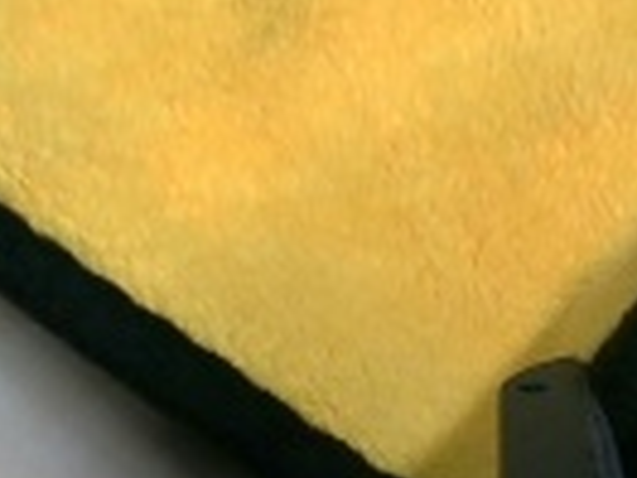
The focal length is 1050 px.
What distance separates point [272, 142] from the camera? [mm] 181
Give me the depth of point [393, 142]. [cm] 18
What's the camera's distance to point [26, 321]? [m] 0.16
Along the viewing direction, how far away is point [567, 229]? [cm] 17
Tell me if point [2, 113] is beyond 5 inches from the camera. yes
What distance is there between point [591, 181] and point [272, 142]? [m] 0.05
